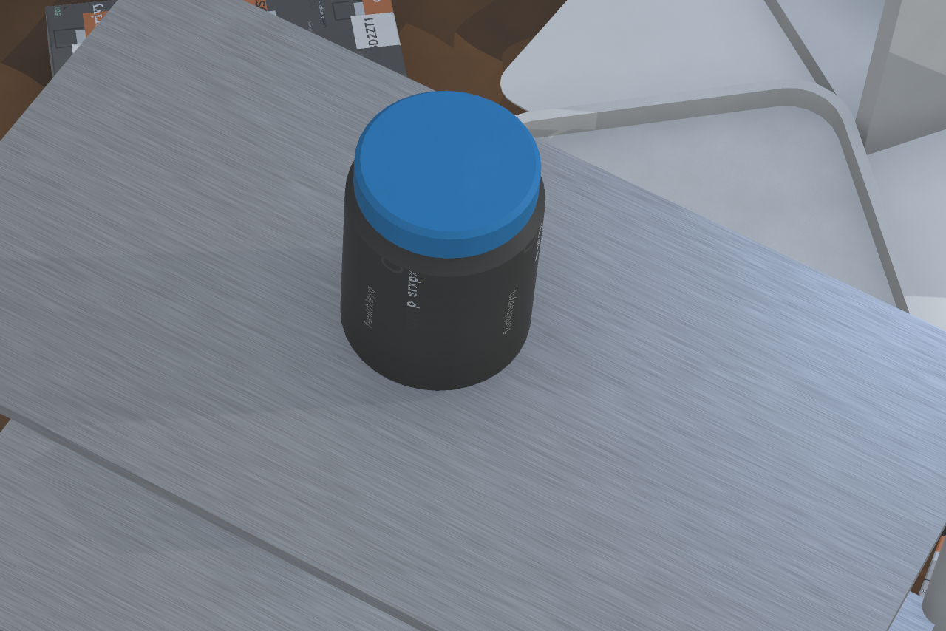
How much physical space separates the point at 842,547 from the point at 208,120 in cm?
29.8

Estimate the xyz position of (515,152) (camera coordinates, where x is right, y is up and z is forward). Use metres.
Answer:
(0.015, 0.057, 1.108)

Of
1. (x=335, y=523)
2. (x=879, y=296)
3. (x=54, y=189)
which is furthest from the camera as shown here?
(x=879, y=296)

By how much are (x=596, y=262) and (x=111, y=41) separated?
21.4 centimetres

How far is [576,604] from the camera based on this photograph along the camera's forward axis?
111.9 cm

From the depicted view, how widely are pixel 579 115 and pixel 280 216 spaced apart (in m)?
0.50

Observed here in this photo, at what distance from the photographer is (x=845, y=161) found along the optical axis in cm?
169.8

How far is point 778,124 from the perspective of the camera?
5.610 ft

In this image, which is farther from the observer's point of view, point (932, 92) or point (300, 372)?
point (932, 92)

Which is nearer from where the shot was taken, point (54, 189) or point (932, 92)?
point (54, 189)

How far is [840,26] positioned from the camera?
1.74 metres

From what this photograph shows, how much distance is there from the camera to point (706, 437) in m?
1.16

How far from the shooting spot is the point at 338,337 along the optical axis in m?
1.18

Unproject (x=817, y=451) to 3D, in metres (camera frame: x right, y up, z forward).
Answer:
(0.126, -0.050, 1.161)

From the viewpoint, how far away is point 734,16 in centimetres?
175.6

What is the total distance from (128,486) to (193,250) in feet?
0.60

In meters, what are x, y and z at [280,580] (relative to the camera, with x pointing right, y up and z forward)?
(-0.080, -0.110, 1.324)

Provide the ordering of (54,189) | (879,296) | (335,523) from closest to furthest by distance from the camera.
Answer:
(335,523), (54,189), (879,296)

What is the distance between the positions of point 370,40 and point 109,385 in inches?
21.90

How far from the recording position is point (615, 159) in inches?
66.55

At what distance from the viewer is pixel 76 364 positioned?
116.5 cm

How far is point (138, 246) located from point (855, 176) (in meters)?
0.59
